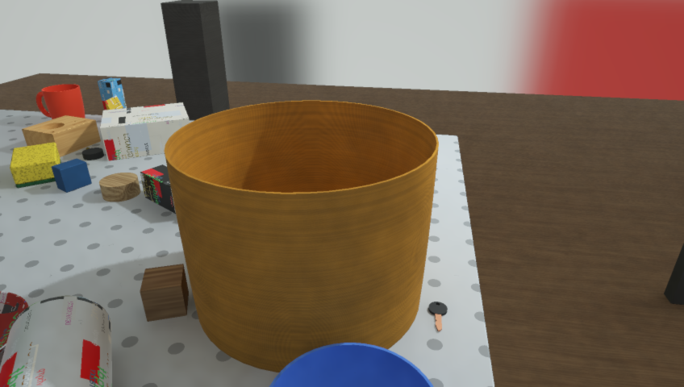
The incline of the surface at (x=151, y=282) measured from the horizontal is 0°.
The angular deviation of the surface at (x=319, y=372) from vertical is 25°.
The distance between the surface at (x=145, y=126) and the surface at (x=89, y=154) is 11.2cm.
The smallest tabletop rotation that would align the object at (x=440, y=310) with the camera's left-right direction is 90°.
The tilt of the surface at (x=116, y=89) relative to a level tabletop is 89°.
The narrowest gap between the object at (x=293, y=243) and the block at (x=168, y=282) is 0.8cm.
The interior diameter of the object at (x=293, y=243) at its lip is 24.2cm.
